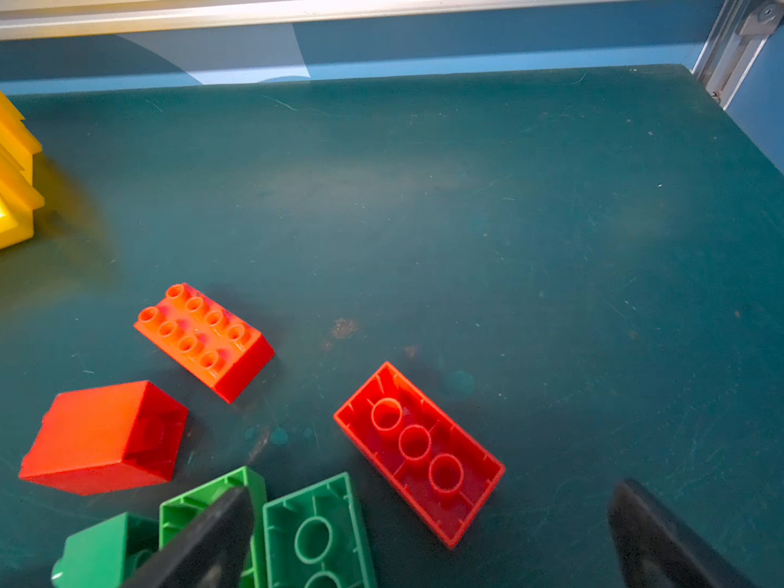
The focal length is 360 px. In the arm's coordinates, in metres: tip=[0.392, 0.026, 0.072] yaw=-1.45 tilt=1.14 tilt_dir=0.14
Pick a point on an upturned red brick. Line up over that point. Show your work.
Upturned red brick: at (418, 452)
Going straight down, the gripper lands at: (419, 544)
Error right in the picture ≈ 0.001 m
Error up in the picture ≈ 0.027 m
Picture right, in the arm's axes = (cos(yaw), sin(yaw)) = (cos(-1.45), sin(-1.45)) = (0.121, -0.993)
Picture up, in the arm's axes = (-sin(yaw), cos(yaw)) = (0.993, 0.121)
Move = error right × picture right + error up × picture up = 0.001 × (0.121, -0.993) + 0.027 × (0.993, 0.121) = (0.027, 0.002) m
Goal = tip + move = (0.392, 0.026) + (0.027, 0.002) = (0.419, 0.028) m
Distance to move = √(0.027² + 0.002²) = 0.027 m
Already lined up (within 0.02 m)? 0.027 ≥ 0.02, so no
